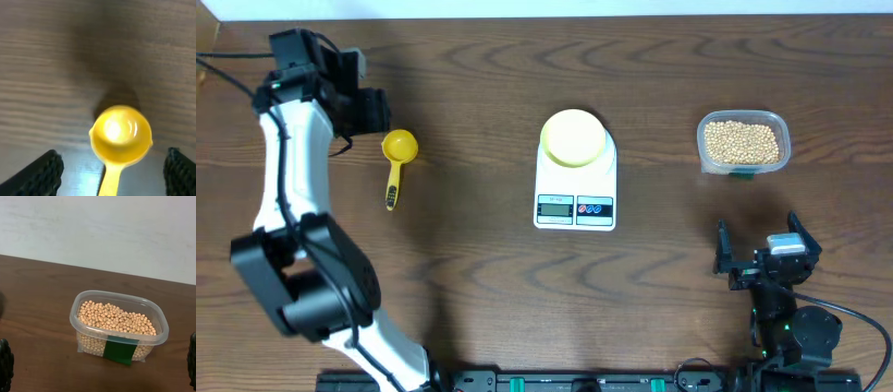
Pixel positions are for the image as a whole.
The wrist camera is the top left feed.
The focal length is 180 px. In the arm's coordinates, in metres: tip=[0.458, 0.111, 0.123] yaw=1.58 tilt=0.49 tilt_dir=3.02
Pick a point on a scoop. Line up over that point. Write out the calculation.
Scoop: pixel (120, 135)
Going straight down, the gripper lands at: (107, 131)
Gap right in the picture ≈ 0.016 m
Gap up in the picture ≈ -0.006 m
Picture right, in the arm's axes = (cos(yaw), sin(yaw)) = (cos(1.58), sin(1.58)) = (-0.009, 1.000)
Picture up, in the arm's axes = (-sin(yaw), cos(yaw)) = (-1.000, -0.009)
Move = gap right × picture right + gap up × picture up = 0.016 × (-0.009, 1.000) + (-0.006) × (-1.000, -0.009) = (0.006, 0.016) m
Target = tip + move = (0.458, 0.111) + (0.006, 0.016) = (0.464, 0.127) m
Distance to move = √(0.006² + 0.016²) = 0.017 m
Lined up before moving (within 0.02 m)? 0.017 < 0.02, so yes
